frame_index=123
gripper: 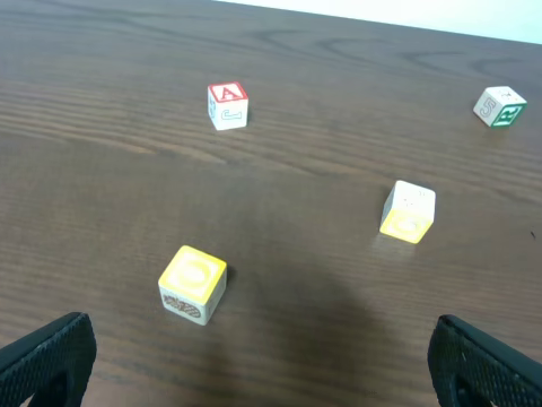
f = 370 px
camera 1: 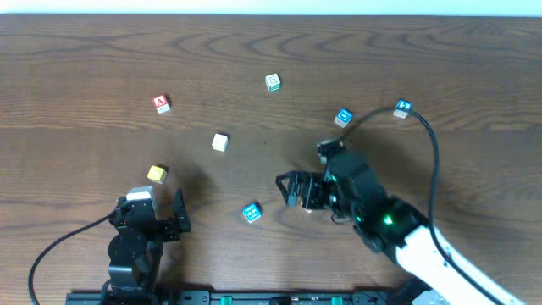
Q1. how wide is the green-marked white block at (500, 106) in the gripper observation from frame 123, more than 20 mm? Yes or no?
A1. Yes

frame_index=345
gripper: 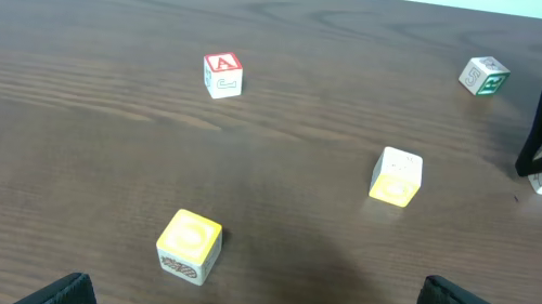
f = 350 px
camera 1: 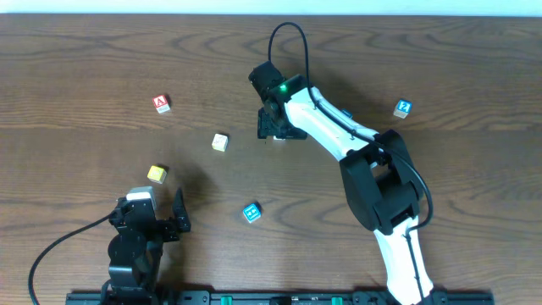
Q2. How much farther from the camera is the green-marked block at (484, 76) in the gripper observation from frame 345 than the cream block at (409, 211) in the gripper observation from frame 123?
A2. 109 mm

